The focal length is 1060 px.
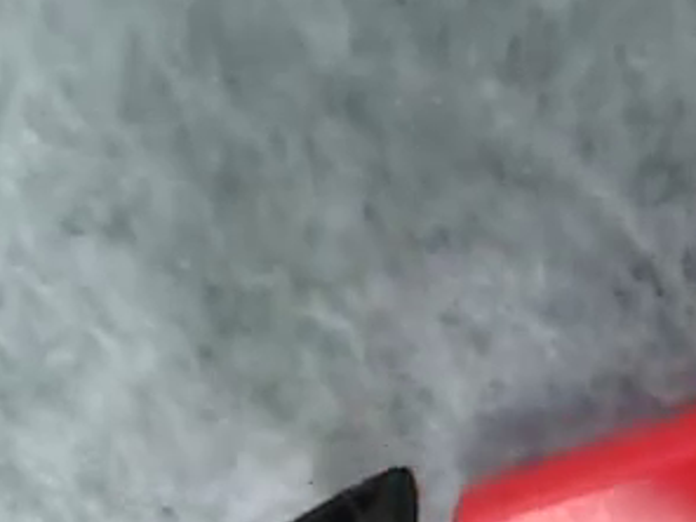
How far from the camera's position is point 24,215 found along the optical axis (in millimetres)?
129

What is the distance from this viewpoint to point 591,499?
10.7cm

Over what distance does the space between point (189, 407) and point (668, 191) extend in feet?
0.207

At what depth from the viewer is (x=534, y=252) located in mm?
112

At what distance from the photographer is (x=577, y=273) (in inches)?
4.39

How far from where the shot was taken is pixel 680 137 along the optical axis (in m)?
0.104

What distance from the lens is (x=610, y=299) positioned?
0.111m

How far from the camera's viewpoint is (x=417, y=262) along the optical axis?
0.383 feet

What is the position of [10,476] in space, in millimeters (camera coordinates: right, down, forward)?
(-44, 28, 143)

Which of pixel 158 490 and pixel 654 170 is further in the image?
pixel 158 490

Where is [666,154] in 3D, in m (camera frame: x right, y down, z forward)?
(0.032, -0.011, 0.105)

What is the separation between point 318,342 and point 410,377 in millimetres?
11

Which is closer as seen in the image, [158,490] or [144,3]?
[144,3]

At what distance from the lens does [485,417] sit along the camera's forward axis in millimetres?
120

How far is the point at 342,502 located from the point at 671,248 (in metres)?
0.043

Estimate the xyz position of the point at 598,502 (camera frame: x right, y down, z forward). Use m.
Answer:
(0.026, 0.025, 0.107)

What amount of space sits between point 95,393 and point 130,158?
31 mm

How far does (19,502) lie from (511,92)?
0.085 m

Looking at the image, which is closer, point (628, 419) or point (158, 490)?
point (628, 419)

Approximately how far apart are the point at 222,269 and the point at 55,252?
20 millimetres

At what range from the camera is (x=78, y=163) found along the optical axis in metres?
0.124
